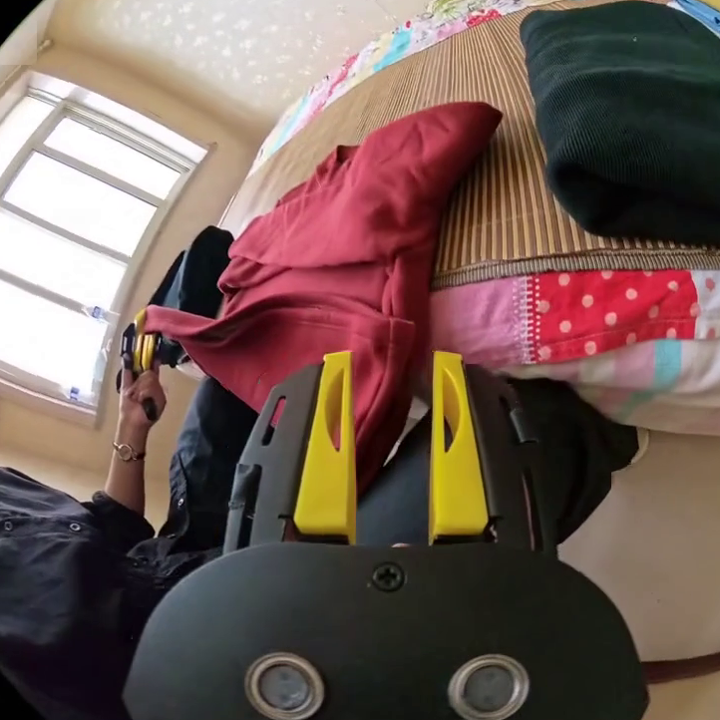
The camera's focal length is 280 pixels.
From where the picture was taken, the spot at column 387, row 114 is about 429 mm away.
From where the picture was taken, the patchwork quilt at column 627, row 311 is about 124 mm away.
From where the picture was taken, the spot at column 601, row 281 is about 137 mm away.
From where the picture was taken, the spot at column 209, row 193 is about 1620 mm away.
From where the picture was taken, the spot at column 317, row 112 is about 838 mm away.
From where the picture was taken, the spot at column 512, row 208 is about 193 mm away.
